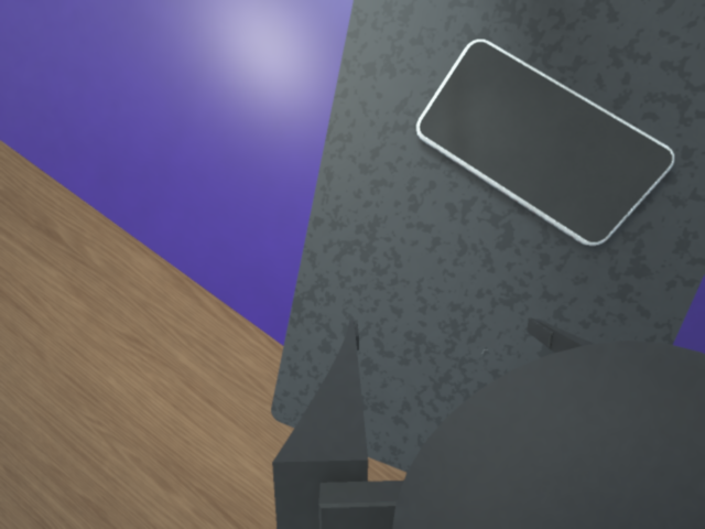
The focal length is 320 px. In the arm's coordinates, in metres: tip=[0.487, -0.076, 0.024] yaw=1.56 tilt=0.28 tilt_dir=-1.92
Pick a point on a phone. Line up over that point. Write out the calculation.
Phone: pixel (542, 143)
Spot straight below the gripper: (438, 287)
Error right in the picture ≈ 0.069 m
Error up in the picture ≈ 0.108 m
Picture right, in the arm's axes = (cos(yaw), sin(yaw)) = (cos(1.56), sin(1.56)) = (0.011, 1.000)
Picture up, in the arm's axes = (-sin(yaw), cos(yaw)) = (-1.000, 0.011)
Move = error right * picture right + error up * picture up = 0.069 * (0.011, 1.000) + 0.108 * (-1.000, 0.011) = (-0.107, 0.070) m
Goal = tip + move = (0.487, -0.076) + (-0.107, 0.070) = (0.380, -0.006) m
Length of the move = sqrt((-0.107)^2 + 0.070^2) = 0.128 m
Lined up before the move (within 0.02 m)? 0.128 >= 0.02, so no
